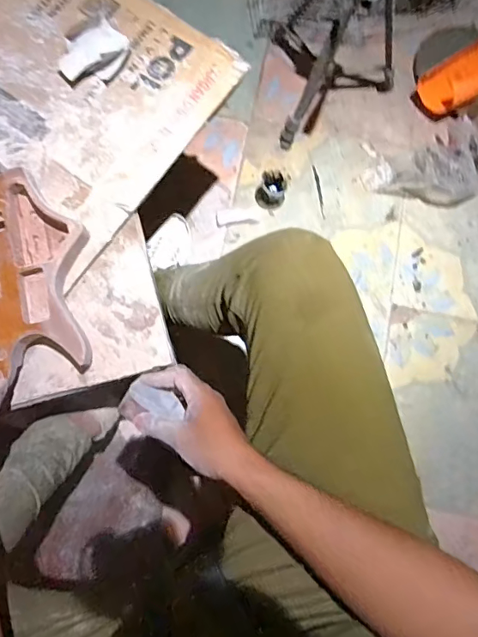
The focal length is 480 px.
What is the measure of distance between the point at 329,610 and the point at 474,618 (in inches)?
4.87

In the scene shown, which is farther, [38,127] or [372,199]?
[372,199]

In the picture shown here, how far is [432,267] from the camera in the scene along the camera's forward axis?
3.786 feet

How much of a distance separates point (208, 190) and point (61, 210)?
53.3cm

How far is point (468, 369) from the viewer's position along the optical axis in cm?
111.8

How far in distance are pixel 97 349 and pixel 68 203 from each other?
219 mm

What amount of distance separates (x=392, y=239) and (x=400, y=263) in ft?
0.20

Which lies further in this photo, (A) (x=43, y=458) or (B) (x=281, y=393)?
(A) (x=43, y=458)

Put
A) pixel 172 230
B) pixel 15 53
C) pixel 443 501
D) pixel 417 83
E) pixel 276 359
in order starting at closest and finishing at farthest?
pixel 276 359 < pixel 15 53 < pixel 172 230 < pixel 443 501 < pixel 417 83

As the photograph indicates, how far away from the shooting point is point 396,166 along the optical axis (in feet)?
3.77

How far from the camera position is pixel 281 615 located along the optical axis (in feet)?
1.56

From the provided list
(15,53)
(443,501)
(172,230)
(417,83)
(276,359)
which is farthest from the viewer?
(417,83)

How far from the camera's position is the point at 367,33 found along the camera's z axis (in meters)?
1.13

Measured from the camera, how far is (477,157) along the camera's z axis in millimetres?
1147

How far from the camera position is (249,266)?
20.41 inches

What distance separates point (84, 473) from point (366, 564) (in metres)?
0.73

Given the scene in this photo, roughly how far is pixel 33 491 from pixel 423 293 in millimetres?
899

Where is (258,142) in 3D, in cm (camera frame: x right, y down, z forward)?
(4.8, -44.1, 116.4)

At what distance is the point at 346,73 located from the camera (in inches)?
47.58

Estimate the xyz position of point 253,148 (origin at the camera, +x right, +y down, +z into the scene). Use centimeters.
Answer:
(3.4, -42.3, 115.5)

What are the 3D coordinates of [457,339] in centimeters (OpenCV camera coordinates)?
(47.7, 3.8, 114.1)

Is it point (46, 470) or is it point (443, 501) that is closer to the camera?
point (46, 470)

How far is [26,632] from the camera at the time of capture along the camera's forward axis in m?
0.48
